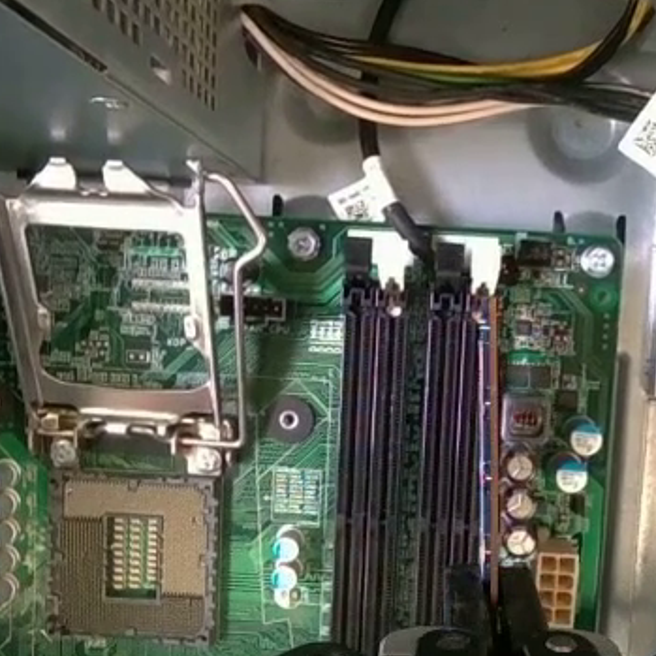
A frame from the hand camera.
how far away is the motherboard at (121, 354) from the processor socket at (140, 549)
approx 2 inches
